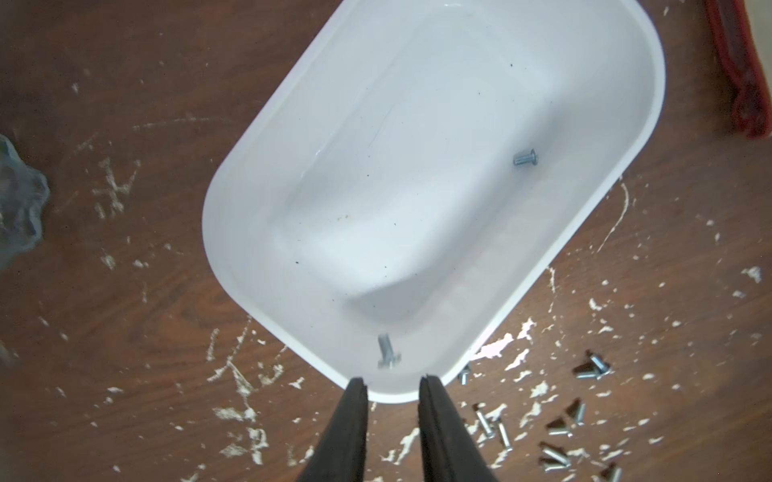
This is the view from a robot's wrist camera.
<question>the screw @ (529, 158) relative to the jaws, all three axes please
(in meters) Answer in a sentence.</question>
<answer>Getting the fingertips onto the screw @ (529, 158) requires moving 0.103 m right, 0.047 m up and 0.141 m forward.</answer>
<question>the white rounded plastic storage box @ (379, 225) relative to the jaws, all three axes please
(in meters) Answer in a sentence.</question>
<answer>Getting the fingertips onto the white rounded plastic storage box @ (379, 225) requires moving 0.007 m left, 0.005 m up and 0.122 m forward.</answer>
